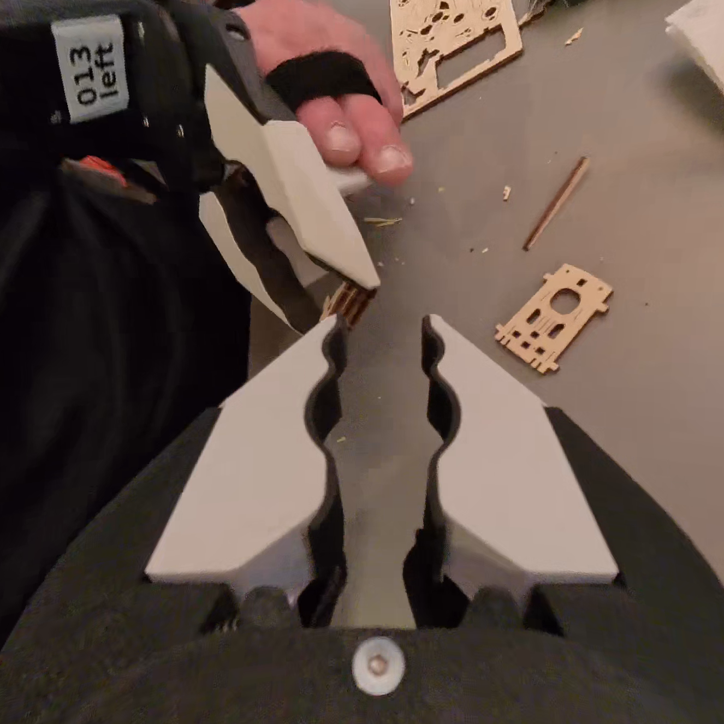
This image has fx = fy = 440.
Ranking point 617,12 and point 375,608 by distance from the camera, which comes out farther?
point 617,12
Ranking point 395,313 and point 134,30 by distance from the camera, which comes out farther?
point 395,313
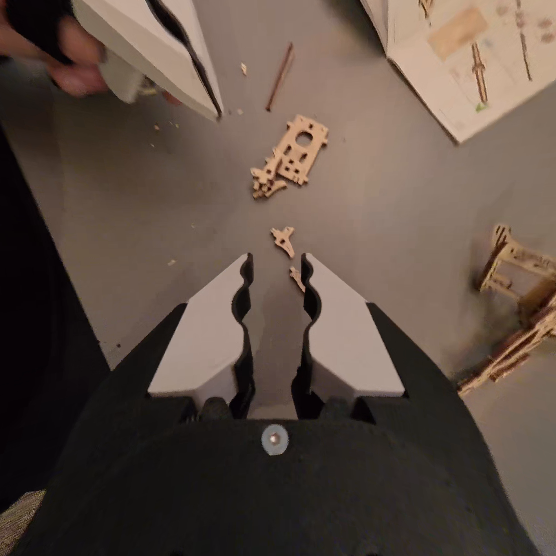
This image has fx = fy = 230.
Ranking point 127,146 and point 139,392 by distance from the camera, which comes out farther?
point 127,146
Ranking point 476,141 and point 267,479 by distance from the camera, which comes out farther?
point 476,141
